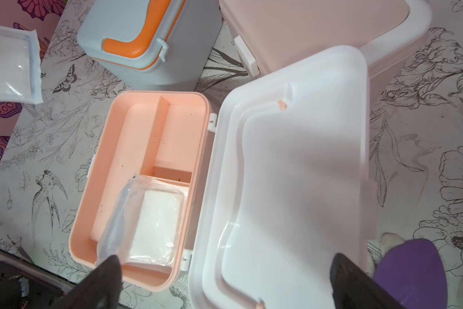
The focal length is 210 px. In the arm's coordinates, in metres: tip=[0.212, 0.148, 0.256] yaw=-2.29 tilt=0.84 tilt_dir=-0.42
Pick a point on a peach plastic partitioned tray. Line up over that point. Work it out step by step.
Peach plastic partitioned tray: pixel (155, 139)
Where the gripper would land: (263, 246)
Error right in the picture ≈ -0.144 m
Error up in the picture ≈ 0.121 m
Picture right, in the arm's axes = (cos(yaw), sin(yaw)) = (cos(-2.29), sin(-2.29)) = (-0.659, -0.752)
Picture up, in the arm's axes = (-sin(yaw), cos(yaw)) = (0.752, -0.659)
Move = error right × picture right + error up × picture up = -0.144 × (-0.659, -0.752) + 0.121 × (0.752, -0.659) = (0.186, 0.029) m
New position = tip + move = (0.212, 0.148) + (0.186, 0.029) = (0.398, 0.177) m
Length of the move = √(0.186² + 0.029²) = 0.188 m
Lined up already (within 0.02 m)? 0.188 ≥ 0.02, so no
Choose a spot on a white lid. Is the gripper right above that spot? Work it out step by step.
White lid: pixel (115, 19)
Where the gripper would land: (263, 246)
Error right in the picture ≈ -0.205 m
Error up in the picture ≈ 0.293 m
Picture right, in the arm's axes = (cos(yaw), sin(yaw)) = (cos(-2.29), sin(-2.29)) = (-0.659, -0.752)
Picture up, in the arm's axes = (-sin(yaw), cos(yaw)) = (0.752, -0.659)
Move = error right × picture right + error up × picture up = -0.205 × (-0.659, -0.752) + 0.293 × (0.752, -0.659) = (0.355, -0.039) m
New position = tip + move = (0.212, 0.148) + (0.355, -0.039) = (0.567, 0.109) m
Length of the move = √(0.355² + (-0.039)²) = 0.357 m
Lined up (within 0.02 m)? 0.357 ≥ 0.02, so no
